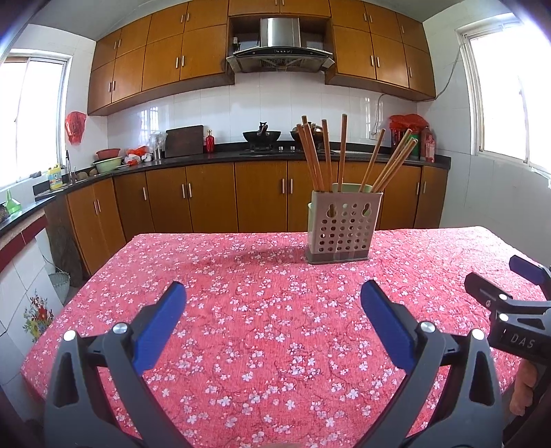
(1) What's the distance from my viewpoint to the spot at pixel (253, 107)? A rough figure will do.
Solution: It's 1.76 m away.
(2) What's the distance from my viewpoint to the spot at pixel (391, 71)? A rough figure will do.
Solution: It's 1.29 m away.
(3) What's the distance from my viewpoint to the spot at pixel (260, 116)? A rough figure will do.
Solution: It's 1.79 m away.
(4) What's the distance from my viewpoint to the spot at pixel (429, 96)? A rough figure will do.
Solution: It's 1.35 m away.
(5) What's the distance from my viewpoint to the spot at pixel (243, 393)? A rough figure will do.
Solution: It's 0.16 m away.
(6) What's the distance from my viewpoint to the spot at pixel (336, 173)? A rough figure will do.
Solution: It's 1.47 m away.
